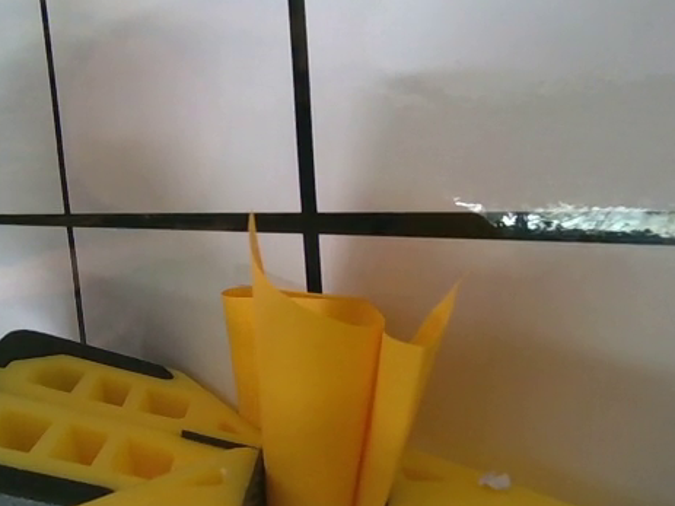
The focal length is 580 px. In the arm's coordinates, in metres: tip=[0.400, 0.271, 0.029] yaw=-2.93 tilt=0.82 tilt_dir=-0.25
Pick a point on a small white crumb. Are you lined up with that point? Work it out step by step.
Small white crumb: at (497, 481)
Where the gripper would land if it went straight down: (314, 475)
Offset right in the picture ~ 0.029 m
Offset up in the picture ~ 0.008 m
Picture right, in the arm's axes = (cos(yaw), sin(yaw)) = (cos(-2.93), sin(-2.93)) = (-0.978, -0.210)
Picture up, in the arm's axes = (-sin(yaw), cos(yaw)) = (0.210, -0.978)
Move = offset right * picture right + offset up * picture up = 0.029 * (-0.978, -0.210) + 0.008 * (0.210, -0.978) = (-0.027, -0.014) m
New position = tip + move = (0.400, 0.271) + (-0.027, -0.014) = (0.373, 0.257) m
Length of the move = sqrt((-0.027)**2 + (-0.014)**2) = 0.030 m
Lined up (within 0.02 m)? 0.030 >= 0.02, so no
